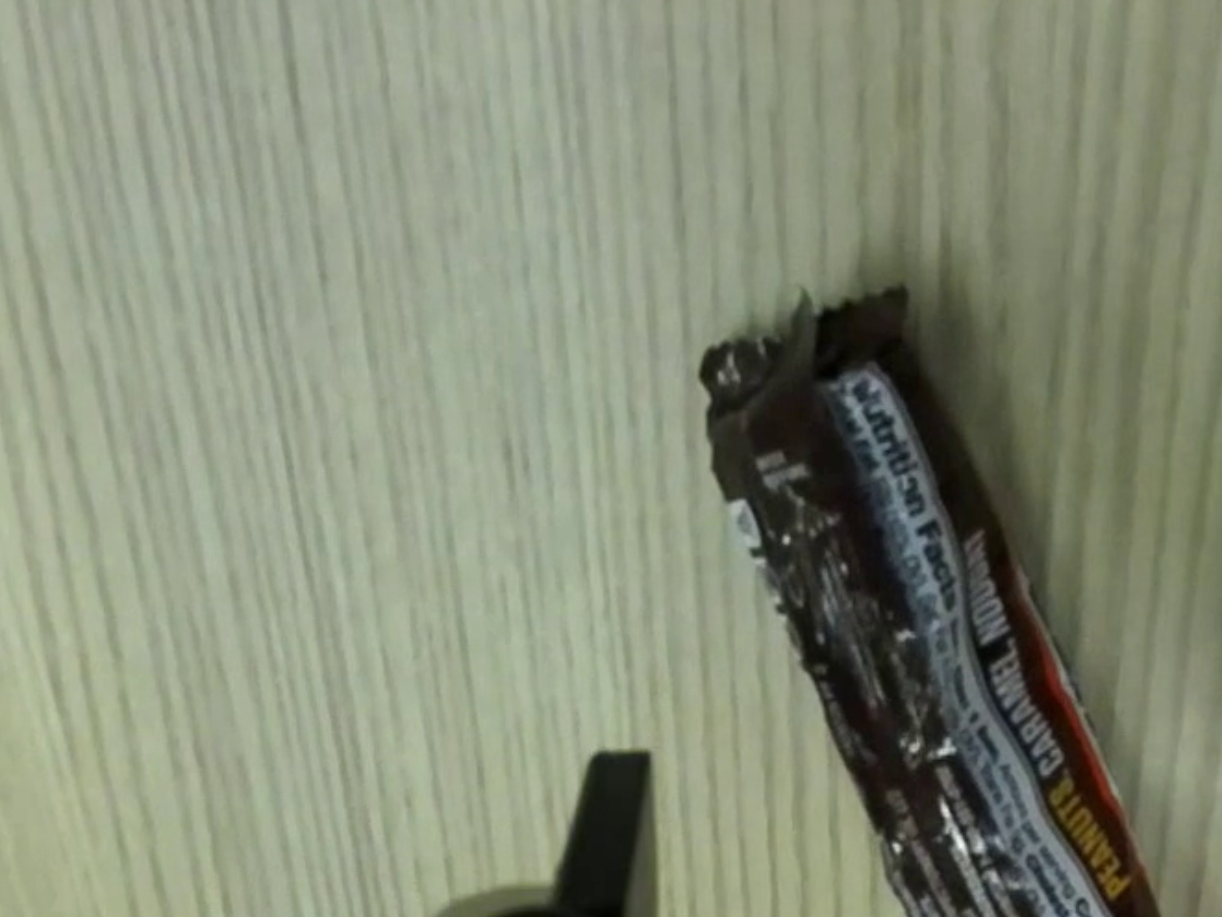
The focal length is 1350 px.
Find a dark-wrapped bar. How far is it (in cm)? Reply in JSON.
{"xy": [939, 699], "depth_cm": 18.2}
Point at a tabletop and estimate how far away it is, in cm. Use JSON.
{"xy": [215, 458], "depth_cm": 21.9}
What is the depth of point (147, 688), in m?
0.24
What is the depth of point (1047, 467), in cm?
19.4
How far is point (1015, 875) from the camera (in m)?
0.19
